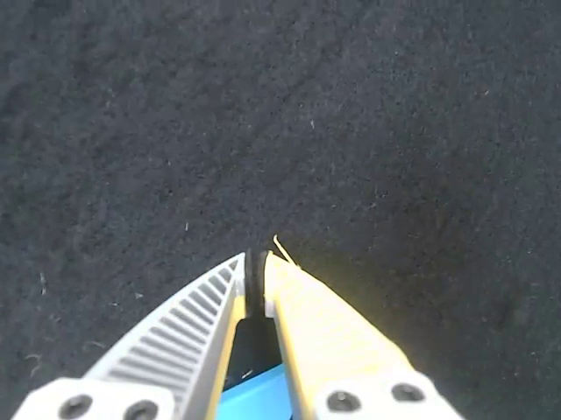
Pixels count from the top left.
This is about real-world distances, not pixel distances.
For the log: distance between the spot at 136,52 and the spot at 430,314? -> It's about 14.1 cm.
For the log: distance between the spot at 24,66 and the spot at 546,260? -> It's about 20.4 cm.
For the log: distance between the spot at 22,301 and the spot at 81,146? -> It's about 5.2 cm.
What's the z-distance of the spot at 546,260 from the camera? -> About 16.4 cm from the camera.
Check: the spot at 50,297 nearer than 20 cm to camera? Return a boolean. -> true
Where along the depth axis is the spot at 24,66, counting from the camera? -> The camera is 12.5 cm from the spot at 24,66.
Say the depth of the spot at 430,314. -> It's roughly 15.3 cm from the lens.
